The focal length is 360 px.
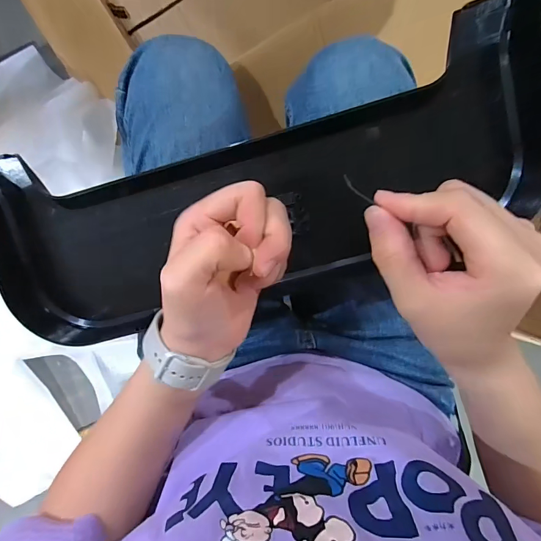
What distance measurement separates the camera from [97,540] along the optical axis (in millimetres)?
245

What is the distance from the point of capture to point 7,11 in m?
0.69

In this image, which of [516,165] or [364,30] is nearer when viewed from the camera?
[516,165]

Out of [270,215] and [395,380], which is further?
[395,380]

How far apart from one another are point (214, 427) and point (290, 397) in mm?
66

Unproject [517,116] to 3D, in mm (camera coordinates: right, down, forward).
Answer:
(211, -133, 314)

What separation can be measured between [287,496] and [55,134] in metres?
0.62

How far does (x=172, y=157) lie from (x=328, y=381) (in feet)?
0.81

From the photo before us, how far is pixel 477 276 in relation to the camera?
170 millimetres

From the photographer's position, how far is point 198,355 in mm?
218

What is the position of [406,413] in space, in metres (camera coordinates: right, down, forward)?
(0.119, 0.126, 0.326)

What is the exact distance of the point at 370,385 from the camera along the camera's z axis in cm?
33.6

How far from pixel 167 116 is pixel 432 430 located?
377 mm

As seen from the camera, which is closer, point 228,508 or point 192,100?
point 228,508

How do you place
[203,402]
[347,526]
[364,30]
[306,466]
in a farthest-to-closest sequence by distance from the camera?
1. [364,30]
2. [203,402]
3. [306,466]
4. [347,526]

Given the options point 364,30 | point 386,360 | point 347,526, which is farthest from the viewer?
point 364,30

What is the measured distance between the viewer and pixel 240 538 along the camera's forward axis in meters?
0.17

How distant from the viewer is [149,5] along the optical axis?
70.4 cm

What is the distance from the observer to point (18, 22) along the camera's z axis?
70.1 centimetres

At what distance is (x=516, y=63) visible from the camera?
0.985 feet

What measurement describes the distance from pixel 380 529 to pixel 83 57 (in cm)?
74.6

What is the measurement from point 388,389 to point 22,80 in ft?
2.77

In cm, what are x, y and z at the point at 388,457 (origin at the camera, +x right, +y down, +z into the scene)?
(7.2, 11.5, 22.6)
